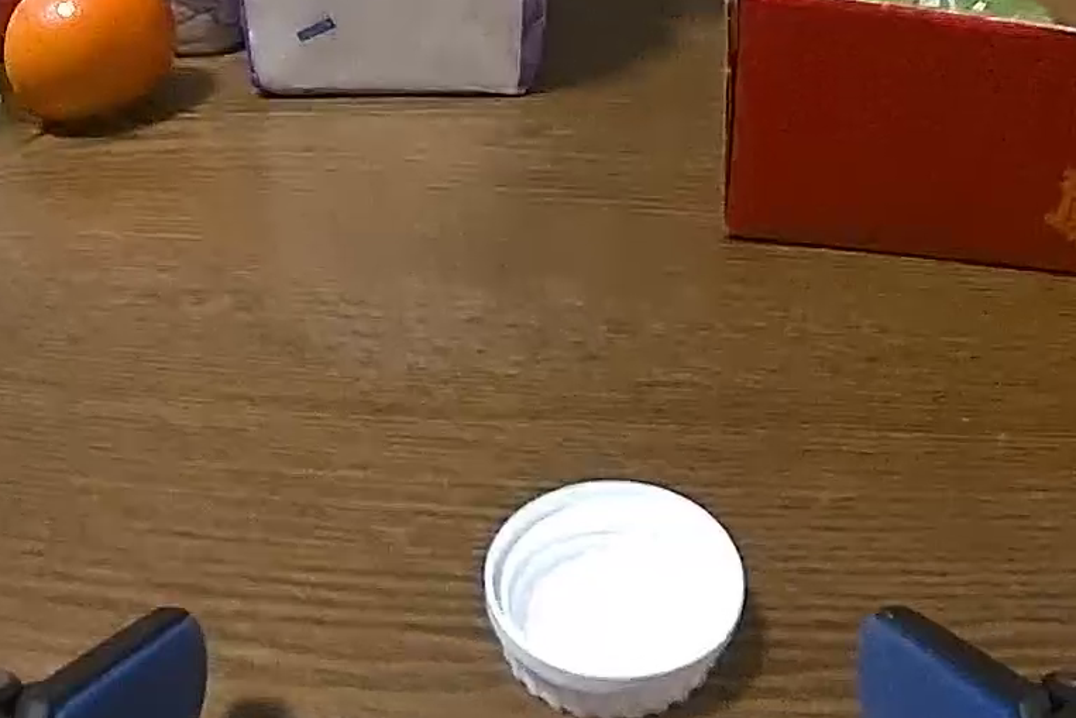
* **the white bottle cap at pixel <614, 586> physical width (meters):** 0.039
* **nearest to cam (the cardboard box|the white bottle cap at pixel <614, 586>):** white bottle cap
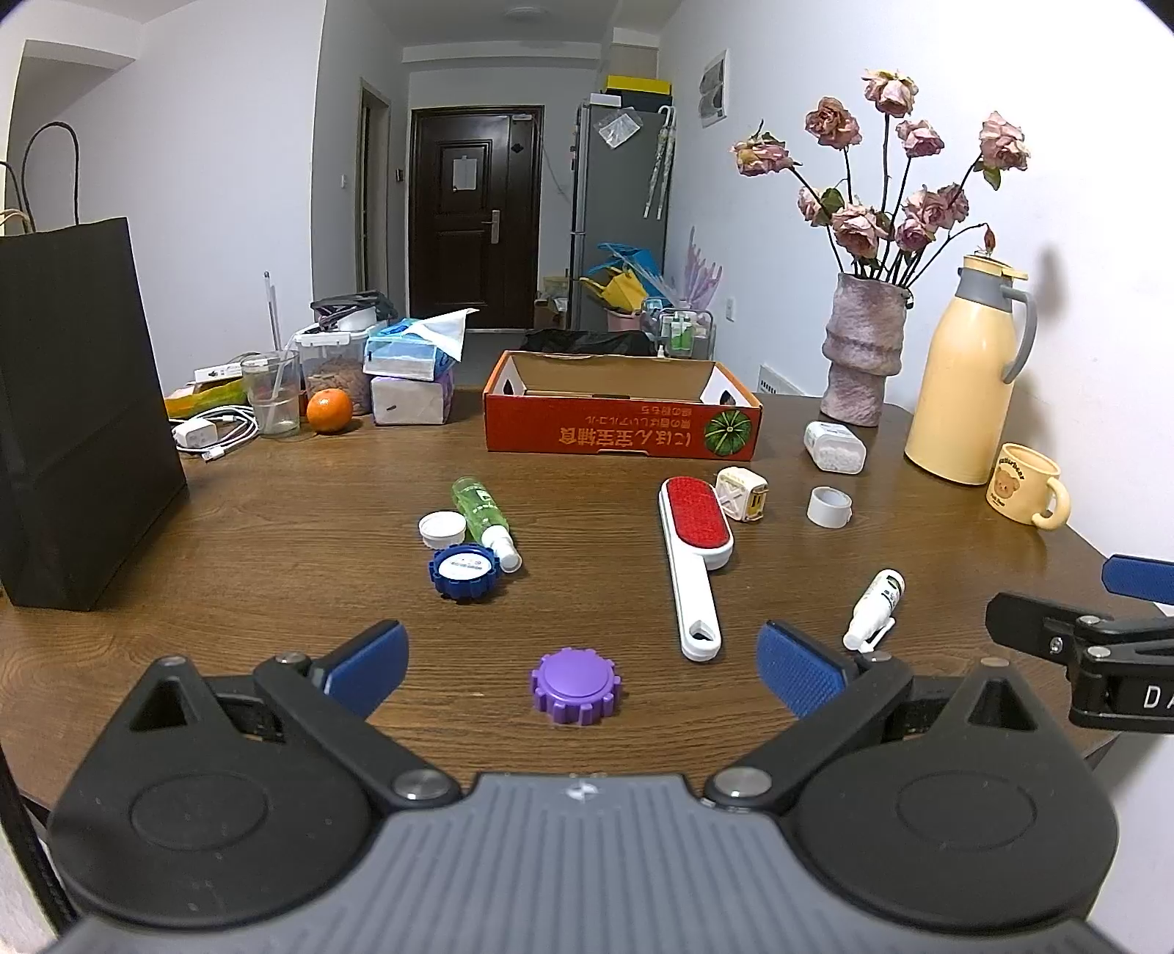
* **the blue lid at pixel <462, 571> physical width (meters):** 0.053
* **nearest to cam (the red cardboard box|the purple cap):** purple cap
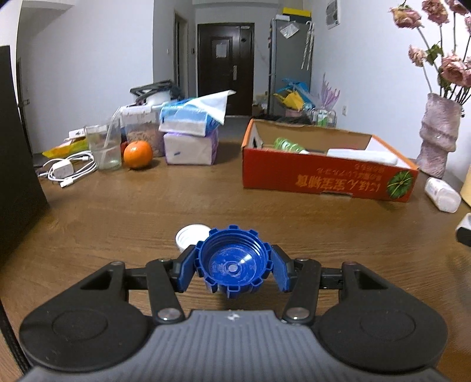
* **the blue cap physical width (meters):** 0.050
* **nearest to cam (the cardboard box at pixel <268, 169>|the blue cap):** blue cap
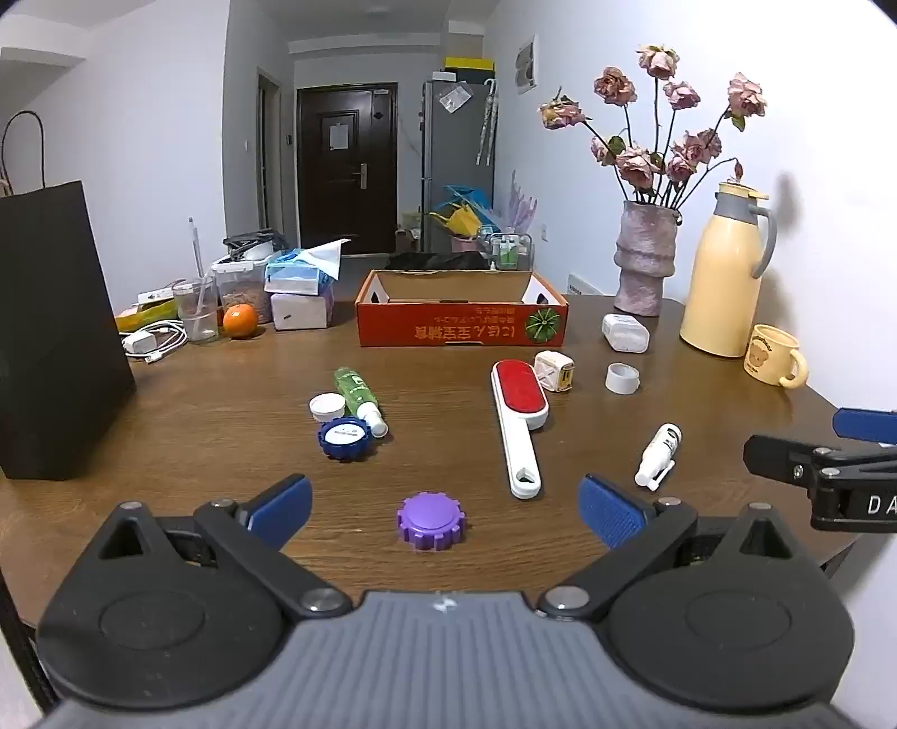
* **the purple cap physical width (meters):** 0.053
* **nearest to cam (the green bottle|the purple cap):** purple cap
